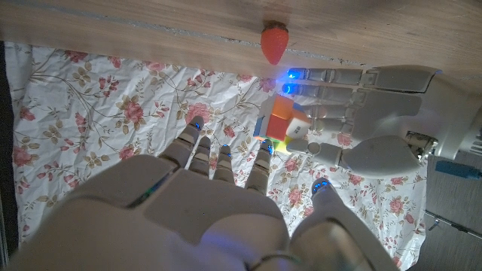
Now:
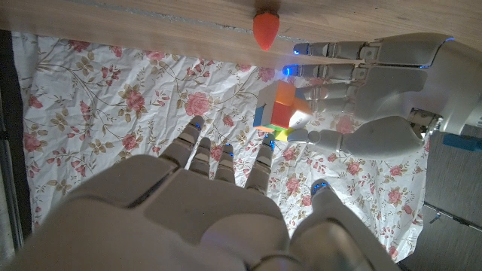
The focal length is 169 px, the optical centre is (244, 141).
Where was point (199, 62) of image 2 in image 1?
[200, 73]
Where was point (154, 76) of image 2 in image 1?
[153, 87]
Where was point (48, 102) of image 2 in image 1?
[41, 113]
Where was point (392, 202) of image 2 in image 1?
[394, 212]
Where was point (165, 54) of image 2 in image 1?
[165, 65]
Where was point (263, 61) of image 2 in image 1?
[265, 72]
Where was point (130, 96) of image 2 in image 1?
[128, 107]
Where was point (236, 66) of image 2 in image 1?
[238, 77]
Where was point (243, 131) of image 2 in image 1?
[244, 142]
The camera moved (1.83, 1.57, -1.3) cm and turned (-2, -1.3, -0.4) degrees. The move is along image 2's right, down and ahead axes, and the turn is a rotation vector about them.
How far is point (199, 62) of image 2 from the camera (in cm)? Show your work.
Match in image 1: (200, 73)
Lens distortion: small, but non-square pixels can throw off triangulation
Depth by eye ≈ 55.8 cm
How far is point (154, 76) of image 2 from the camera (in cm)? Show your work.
Match in image 1: (153, 87)
Lens distortion: small
Corrected for the turn = (153, 87) rotated by (2, 1.3, 0.4) degrees = (157, 80)
Disparity in y = 80 - 76 = 4 px, too small to triangulate
Depth by eye ≈ 53.8 cm
